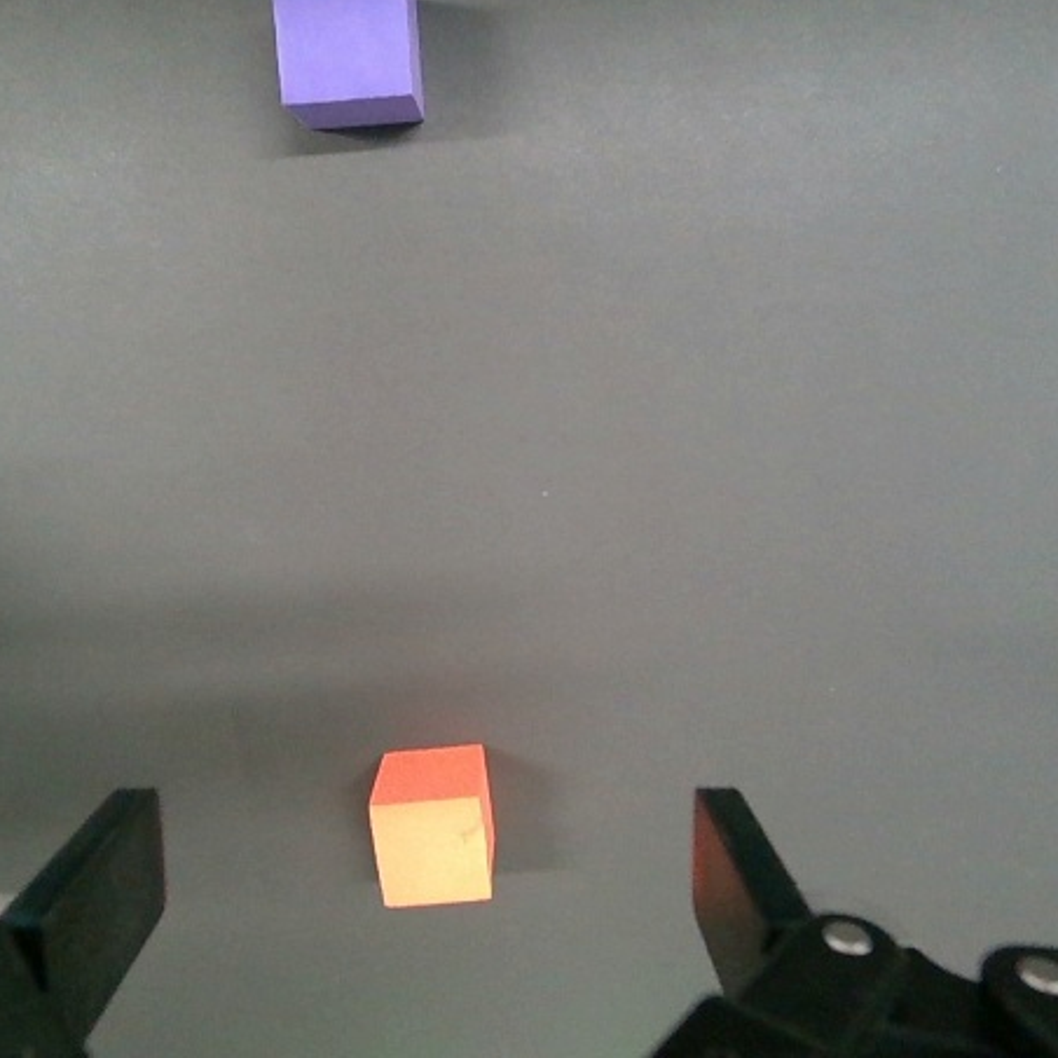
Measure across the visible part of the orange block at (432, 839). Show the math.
True span ≈ 8.4 cm
Opposite edges: (425, 750), (438, 904)
Apparent span = √((438 - 425)² + (904 - 750)²) = 155 px
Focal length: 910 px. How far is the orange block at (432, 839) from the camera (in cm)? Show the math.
Depth = focal length · true span / apparent span = 910 · 8.4 / 155 = 49.3 cm
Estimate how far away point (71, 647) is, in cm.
53.8
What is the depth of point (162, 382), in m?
0.50
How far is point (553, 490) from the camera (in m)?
0.51
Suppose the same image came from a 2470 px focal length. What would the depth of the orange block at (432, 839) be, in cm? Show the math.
Depth = focal length · true span / apparent span = 2470 · 8.4 / 155 = 133.9 cm
